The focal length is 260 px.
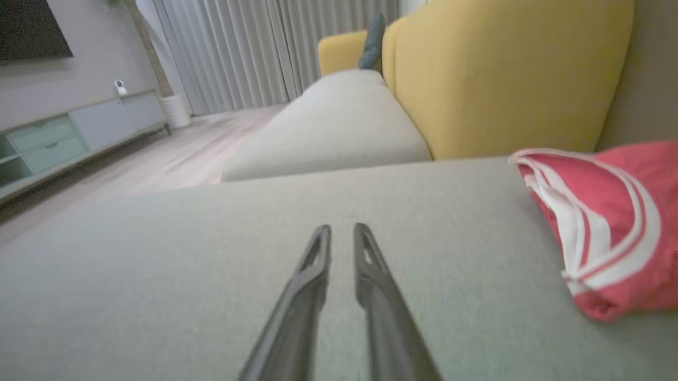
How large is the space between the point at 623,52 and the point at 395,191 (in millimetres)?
499

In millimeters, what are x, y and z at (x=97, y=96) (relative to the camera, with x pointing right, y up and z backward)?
(-2269, 1085, -2350)

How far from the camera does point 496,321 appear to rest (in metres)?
0.18

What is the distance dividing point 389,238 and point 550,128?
1.540ft

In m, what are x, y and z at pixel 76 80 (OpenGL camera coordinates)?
(-2.303, 1.154, -2.167)

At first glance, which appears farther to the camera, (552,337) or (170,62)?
(170,62)

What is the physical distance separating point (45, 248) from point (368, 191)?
49.8 centimetres

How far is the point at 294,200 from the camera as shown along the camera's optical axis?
36.9 centimetres

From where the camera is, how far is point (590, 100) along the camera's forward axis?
467 millimetres

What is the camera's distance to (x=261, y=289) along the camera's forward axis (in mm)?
238

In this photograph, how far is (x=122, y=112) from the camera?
2348 millimetres

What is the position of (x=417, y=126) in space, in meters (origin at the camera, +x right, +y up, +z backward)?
(0.252, 0.275, -0.839)

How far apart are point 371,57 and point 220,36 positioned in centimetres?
242.1

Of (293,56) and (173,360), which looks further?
(293,56)

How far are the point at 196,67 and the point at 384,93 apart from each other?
3.58 metres

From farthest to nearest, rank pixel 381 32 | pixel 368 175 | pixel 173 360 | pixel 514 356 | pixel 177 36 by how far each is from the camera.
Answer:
1. pixel 177 36
2. pixel 381 32
3. pixel 368 175
4. pixel 173 360
5. pixel 514 356

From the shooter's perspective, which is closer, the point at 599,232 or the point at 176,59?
the point at 599,232

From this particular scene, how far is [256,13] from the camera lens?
320.5 centimetres

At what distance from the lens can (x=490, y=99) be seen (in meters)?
0.49

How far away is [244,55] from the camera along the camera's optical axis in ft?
11.41

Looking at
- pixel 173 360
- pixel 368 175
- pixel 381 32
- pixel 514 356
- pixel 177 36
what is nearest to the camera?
pixel 514 356

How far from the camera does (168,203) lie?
439 millimetres

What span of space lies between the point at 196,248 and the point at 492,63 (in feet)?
1.83
